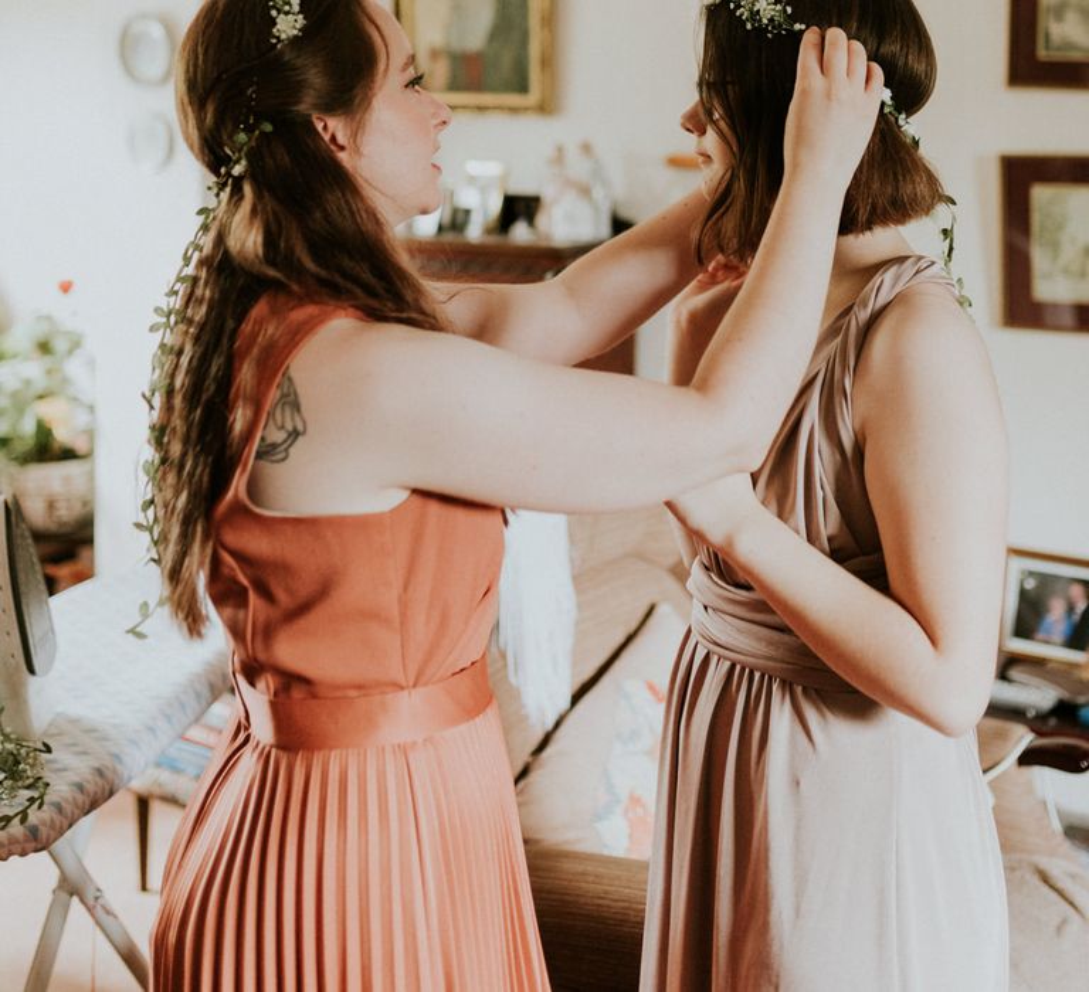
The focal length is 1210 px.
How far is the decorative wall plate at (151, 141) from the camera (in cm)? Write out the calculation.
Opposite edges: (151, 113), (151, 170)
Physical span ≈ 21.8 cm
Span in pixels = 170 - 113 = 57 px
Depth = focal length * physical span / span in pixels = 1210 * 21.8 / 57 = 462.8 cm
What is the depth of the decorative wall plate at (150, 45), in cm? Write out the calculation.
Opposite edges: (146, 13), (146, 86)
Physical span ≈ 27.4 cm
Span in pixels = 86 - 13 = 73 px
Depth = focal length * physical span / span in pixels = 1210 * 27.4 / 73 = 454.2 cm
